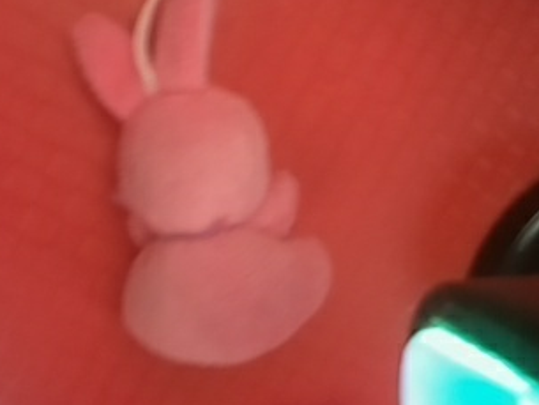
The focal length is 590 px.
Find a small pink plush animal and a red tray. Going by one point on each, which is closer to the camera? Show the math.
Small pink plush animal: at (221, 287), depth ≈ 12.1 cm
Red tray: at (423, 75), depth ≈ 15.5 cm
Depths: 12.1 < 15.5
Closer: small pink plush animal
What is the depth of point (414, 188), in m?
0.162
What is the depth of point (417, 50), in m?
0.153
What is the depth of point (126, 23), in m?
0.138
